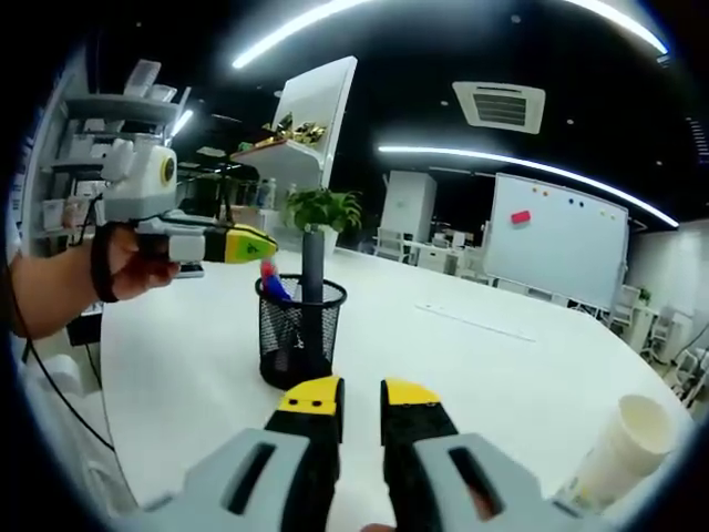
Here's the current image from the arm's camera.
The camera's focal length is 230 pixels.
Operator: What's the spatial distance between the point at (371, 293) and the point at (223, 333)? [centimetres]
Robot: Roughly 39.8 centimetres in a straight line.
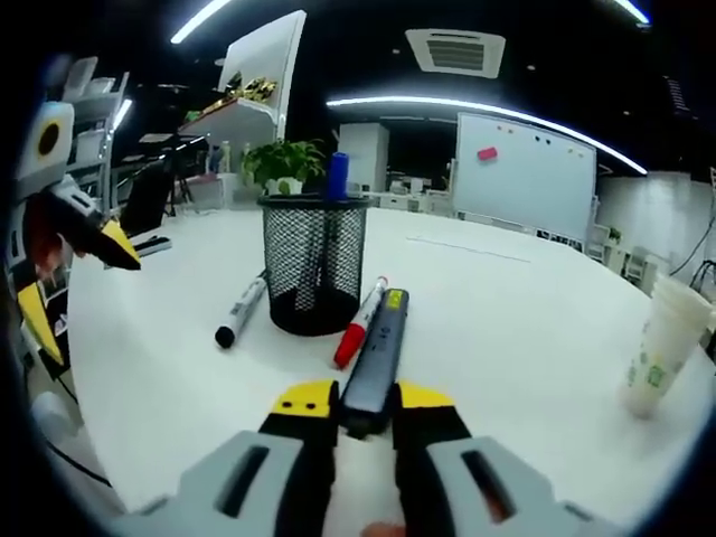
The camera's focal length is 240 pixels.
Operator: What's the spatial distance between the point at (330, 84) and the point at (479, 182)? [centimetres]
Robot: Roughly 330.2 centimetres in a straight line.
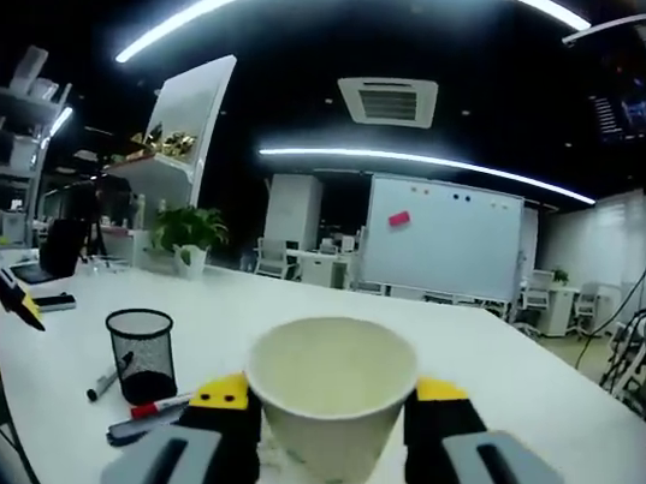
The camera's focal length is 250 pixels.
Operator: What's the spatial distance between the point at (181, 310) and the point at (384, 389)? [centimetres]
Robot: Roughly 60.1 centimetres in a straight line.
